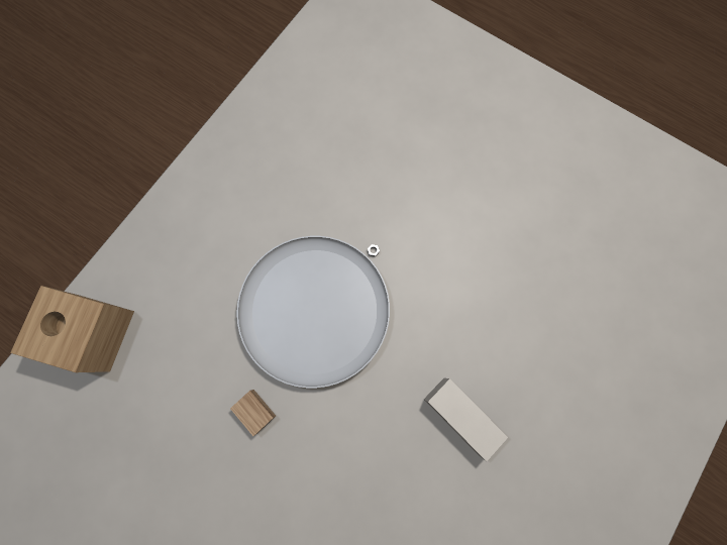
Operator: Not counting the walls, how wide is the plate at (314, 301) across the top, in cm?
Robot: 17.1
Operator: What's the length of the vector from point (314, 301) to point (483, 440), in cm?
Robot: 23.7
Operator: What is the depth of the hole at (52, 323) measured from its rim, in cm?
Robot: 2.4
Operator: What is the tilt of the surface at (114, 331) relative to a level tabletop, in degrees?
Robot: 90
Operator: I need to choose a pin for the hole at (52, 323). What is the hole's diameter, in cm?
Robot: 2.5
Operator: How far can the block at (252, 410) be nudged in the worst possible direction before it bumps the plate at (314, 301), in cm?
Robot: 2.5
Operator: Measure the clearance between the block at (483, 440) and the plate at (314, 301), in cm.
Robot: 7.3
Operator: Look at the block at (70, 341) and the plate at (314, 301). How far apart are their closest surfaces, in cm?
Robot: 12.5
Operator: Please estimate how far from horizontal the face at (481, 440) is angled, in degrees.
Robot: 0
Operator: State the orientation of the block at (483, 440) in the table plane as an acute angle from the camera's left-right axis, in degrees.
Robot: 45
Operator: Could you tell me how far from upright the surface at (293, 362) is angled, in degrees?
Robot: 90
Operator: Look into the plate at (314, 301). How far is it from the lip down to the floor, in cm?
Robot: 1.3
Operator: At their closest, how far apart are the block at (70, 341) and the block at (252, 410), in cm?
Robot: 14.9
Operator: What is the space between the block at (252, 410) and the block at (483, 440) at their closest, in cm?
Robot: 16.7
